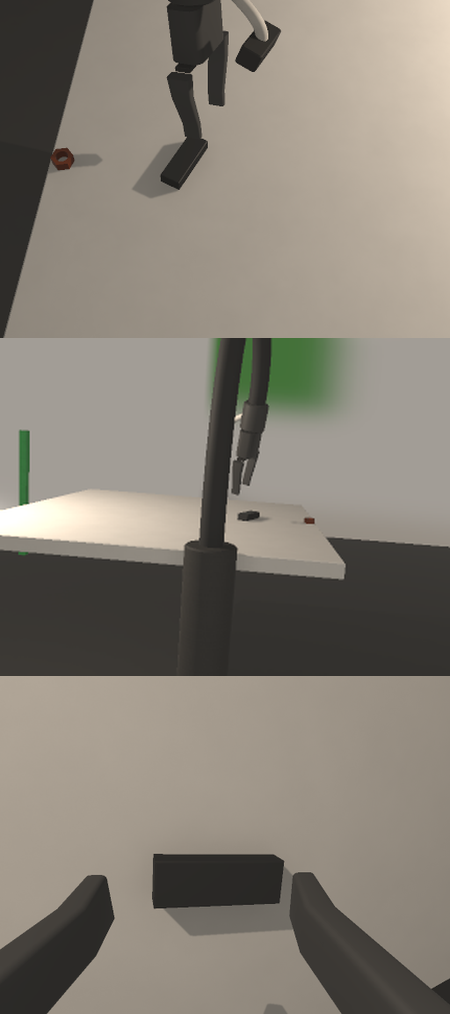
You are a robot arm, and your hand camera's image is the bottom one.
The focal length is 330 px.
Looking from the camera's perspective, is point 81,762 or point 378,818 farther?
point 378,818

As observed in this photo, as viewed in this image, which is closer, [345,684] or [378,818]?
[345,684]

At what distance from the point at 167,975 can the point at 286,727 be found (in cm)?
17.4

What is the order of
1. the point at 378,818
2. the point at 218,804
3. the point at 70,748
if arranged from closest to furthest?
the point at 70,748
the point at 218,804
the point at 378,818

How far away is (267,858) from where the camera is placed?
0.669 feet

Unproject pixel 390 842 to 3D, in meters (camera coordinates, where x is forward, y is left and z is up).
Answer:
(0.240, -0.120, 0.002)

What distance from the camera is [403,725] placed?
8.74 inches

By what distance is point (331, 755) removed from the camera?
21.3 centimetres

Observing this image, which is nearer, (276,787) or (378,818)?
(276,787)

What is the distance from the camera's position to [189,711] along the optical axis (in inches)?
7.25

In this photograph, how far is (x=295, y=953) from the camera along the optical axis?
0.785ft

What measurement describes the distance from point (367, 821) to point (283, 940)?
0.10 meters

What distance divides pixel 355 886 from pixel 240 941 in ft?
0.30

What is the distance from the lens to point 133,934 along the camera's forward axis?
20.4cm

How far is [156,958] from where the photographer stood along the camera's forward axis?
8.33 inches

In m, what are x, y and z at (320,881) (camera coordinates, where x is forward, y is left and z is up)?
(0.232, -0.067, -0.026)

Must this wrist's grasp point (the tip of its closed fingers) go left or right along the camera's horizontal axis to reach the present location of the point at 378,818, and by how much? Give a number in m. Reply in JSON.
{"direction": "right", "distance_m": 0.117}

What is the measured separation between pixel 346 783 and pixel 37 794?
186 millimetres

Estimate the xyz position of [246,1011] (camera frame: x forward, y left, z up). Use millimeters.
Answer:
(239, -16, -120)

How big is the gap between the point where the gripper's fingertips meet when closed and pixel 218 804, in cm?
8.8

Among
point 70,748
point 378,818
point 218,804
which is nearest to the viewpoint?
point 70,748

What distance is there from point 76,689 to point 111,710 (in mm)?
18

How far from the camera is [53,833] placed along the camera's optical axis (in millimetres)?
179

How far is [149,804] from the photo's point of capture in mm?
189

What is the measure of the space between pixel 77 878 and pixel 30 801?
0.05 meters

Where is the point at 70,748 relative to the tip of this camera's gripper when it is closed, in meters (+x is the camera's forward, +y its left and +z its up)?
(0.049, 0.071, 0.070)
